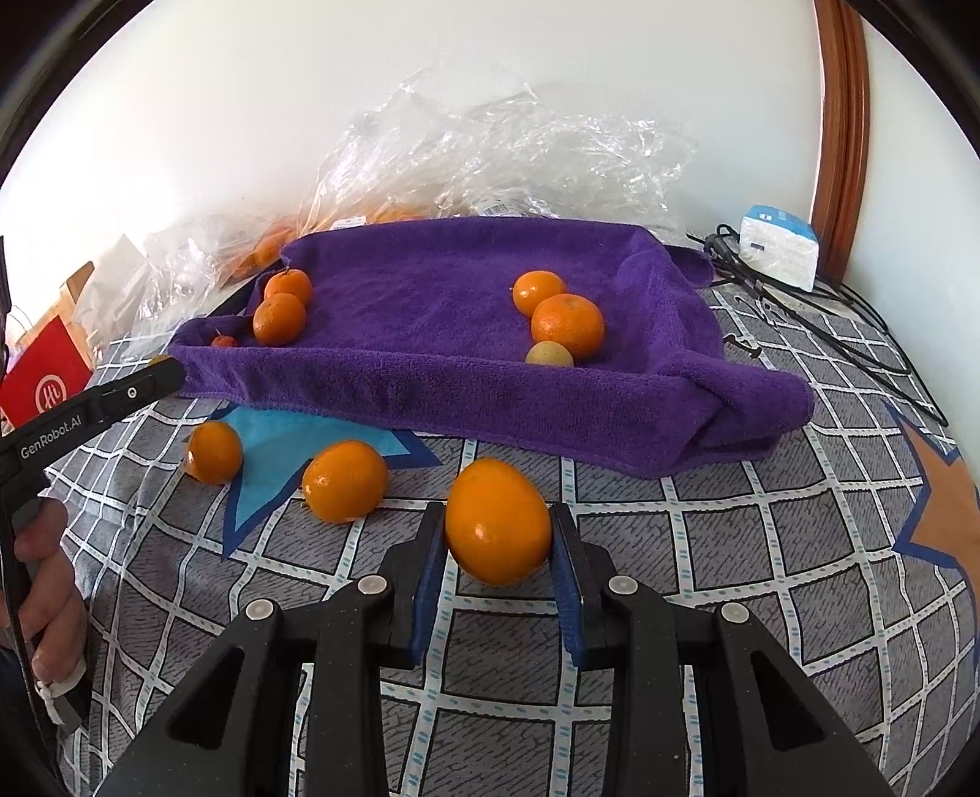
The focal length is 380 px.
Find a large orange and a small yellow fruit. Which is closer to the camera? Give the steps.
Large orange: pixel (498, 524), depth ≈ 10.0 cm
Small yellow fruit: pixel (546, 352), depth ≈ 17.4 cm
Compare the depths: 10.0 < 17.4
Closer to the camera: large orange
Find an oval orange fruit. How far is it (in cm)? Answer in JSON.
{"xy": [345, 480], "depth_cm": 13.3}
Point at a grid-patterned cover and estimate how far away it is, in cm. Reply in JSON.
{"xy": [791, 535], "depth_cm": 11.4}
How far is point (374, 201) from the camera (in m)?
0.368
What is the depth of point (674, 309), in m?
0.177
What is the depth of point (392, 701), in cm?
9.1
